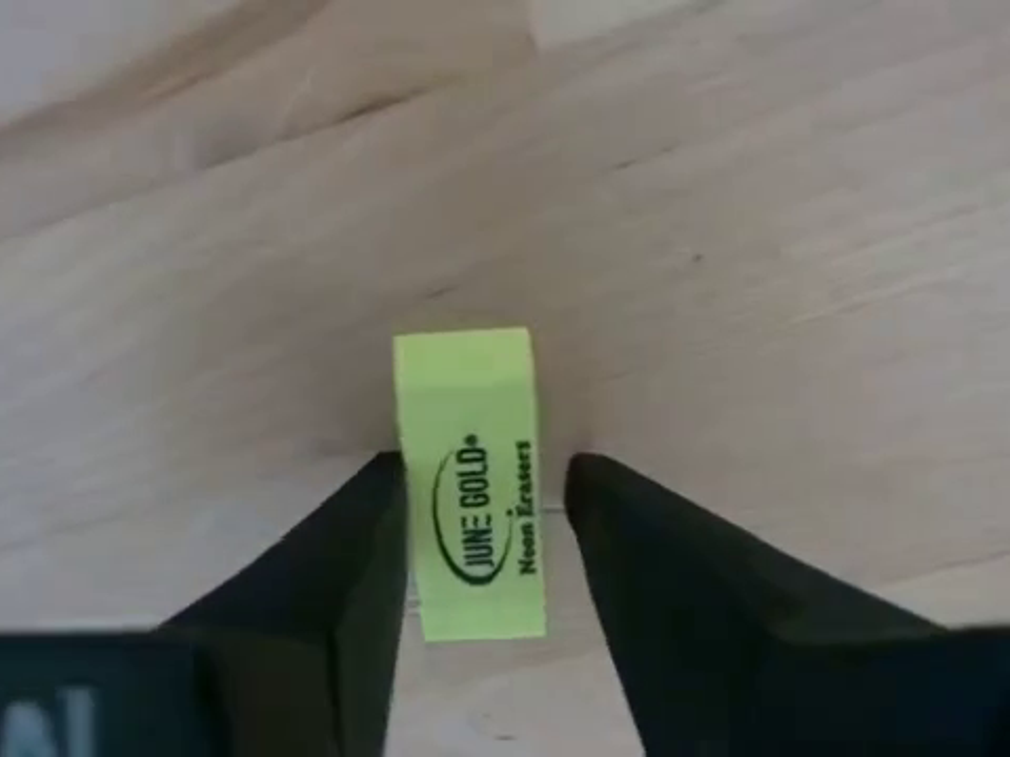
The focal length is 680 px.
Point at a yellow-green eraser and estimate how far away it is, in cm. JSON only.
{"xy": [470, 512], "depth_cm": 9.4}
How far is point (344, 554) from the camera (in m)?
0.074
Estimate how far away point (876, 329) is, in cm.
8.8
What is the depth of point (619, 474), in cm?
9.5
